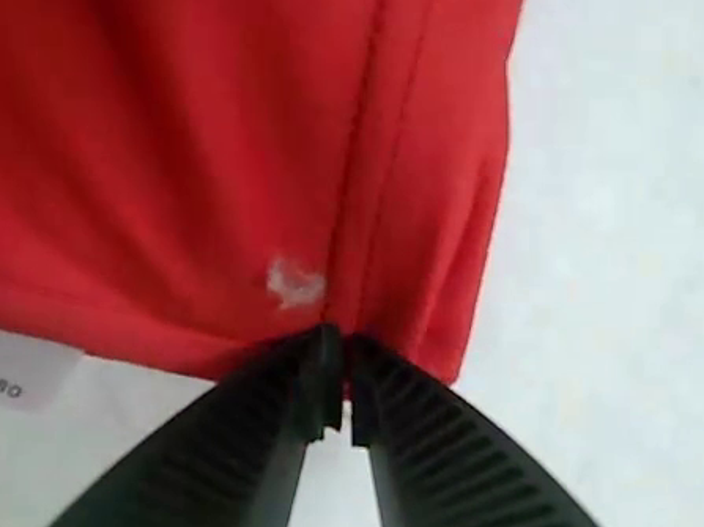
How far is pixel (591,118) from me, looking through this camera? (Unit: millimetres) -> 113
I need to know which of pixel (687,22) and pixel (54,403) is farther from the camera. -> pixel (54,403)
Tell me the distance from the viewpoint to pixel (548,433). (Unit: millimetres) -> 131
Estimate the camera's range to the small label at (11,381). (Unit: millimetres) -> 134
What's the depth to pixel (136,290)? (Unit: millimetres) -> 129
